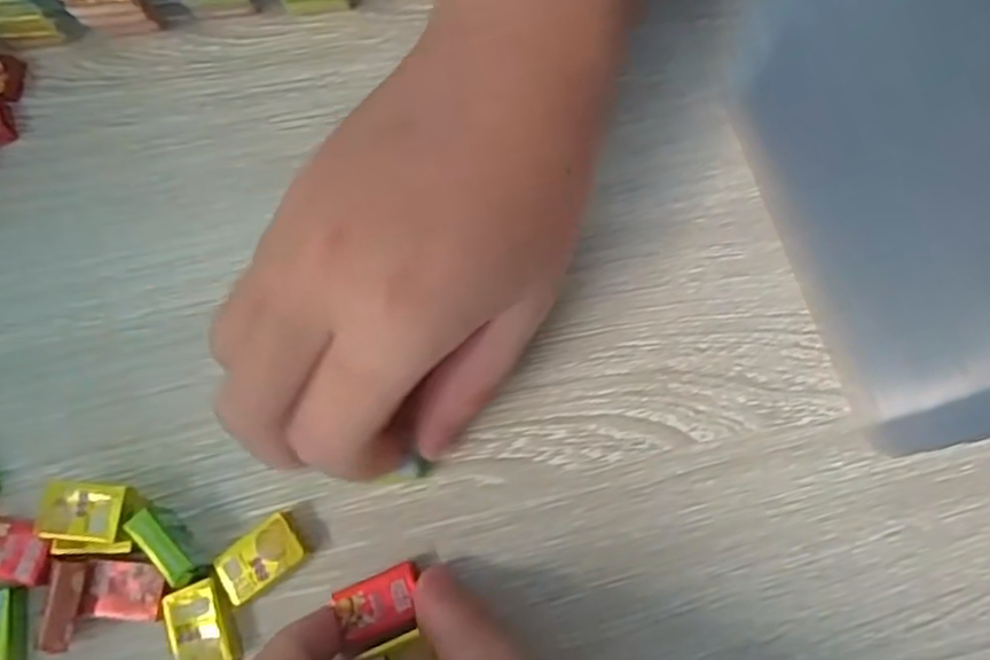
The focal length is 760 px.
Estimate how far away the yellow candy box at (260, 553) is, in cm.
23.7
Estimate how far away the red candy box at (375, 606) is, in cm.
23.1
